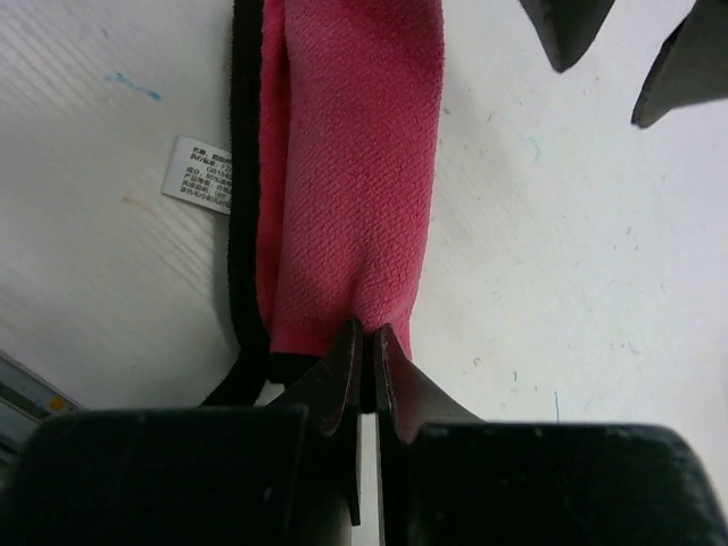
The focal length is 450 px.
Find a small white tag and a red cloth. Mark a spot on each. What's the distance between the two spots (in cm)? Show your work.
Small white tag: at (200, 167), depth ≈ 15.2 cm
Red cloth: at (353, 74), depth ≈ 13.9 cm
Offset in the image plane ≈ 5.9 cm
Depth offset = 15.2 − 13.9 = 1.3 cm
Distance = √(offset in the image plane² + depth offset²) = √(5.9² + 1.3²) = 6.0 cm
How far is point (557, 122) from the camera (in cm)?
25.8
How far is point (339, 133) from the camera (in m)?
0.139
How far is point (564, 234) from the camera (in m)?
0.262
